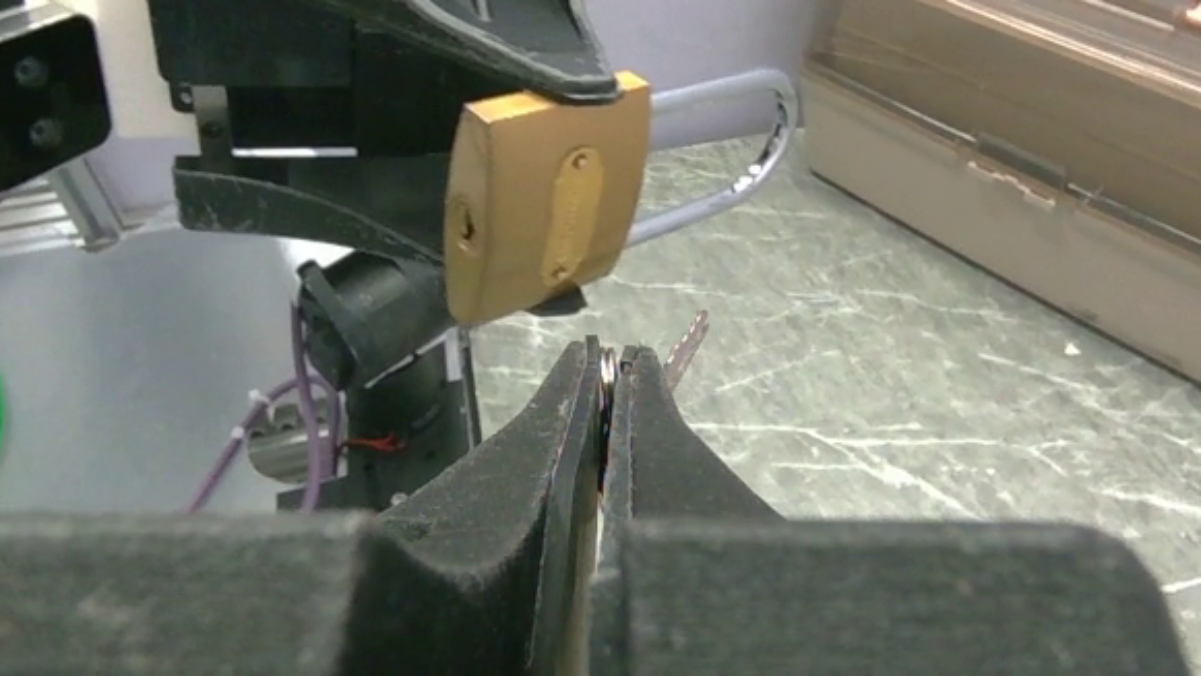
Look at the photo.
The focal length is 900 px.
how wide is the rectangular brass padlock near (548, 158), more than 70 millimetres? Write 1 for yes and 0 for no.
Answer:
0
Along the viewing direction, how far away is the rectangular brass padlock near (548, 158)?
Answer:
Depth: 0.193 metres.
